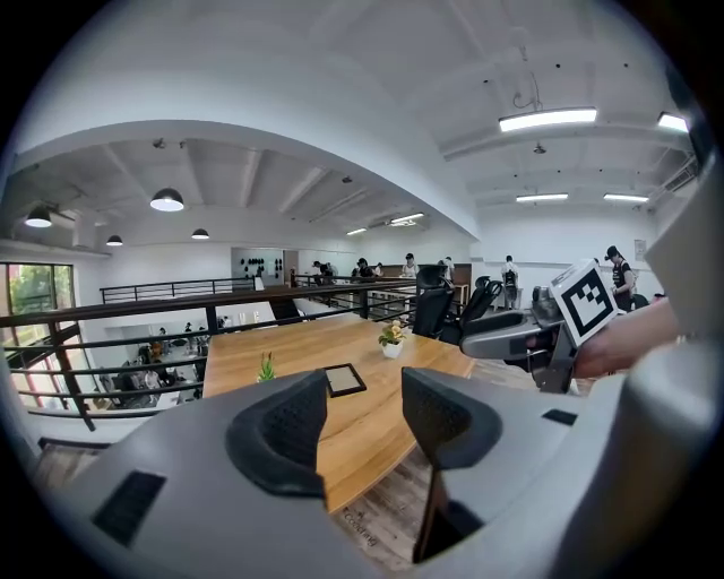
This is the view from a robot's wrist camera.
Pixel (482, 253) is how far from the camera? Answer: ~176.4 inches
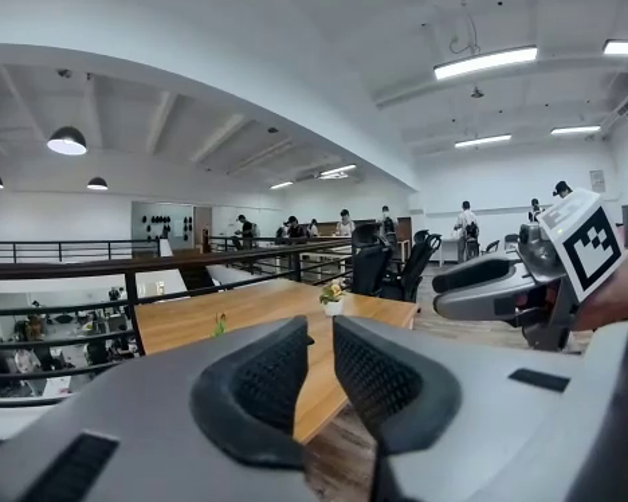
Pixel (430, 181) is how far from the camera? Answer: ~190.7 inches
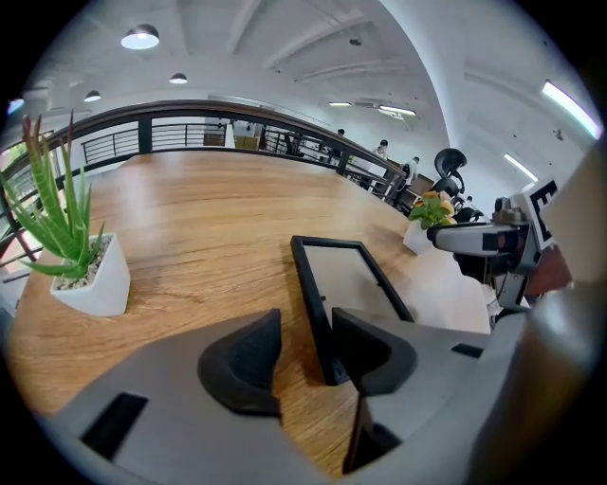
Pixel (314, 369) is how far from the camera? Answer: ~3.2 inches
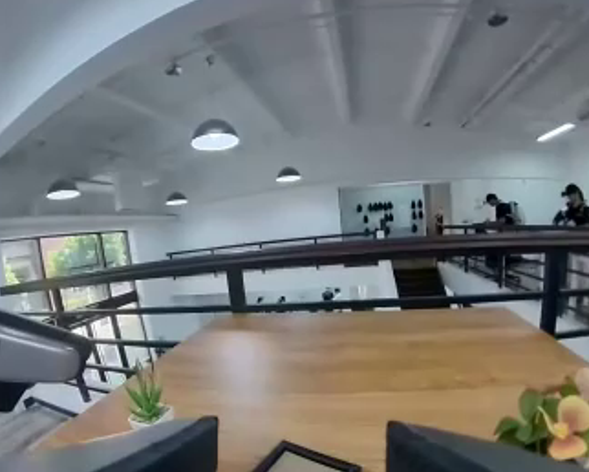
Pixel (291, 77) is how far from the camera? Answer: ~158.4 inches
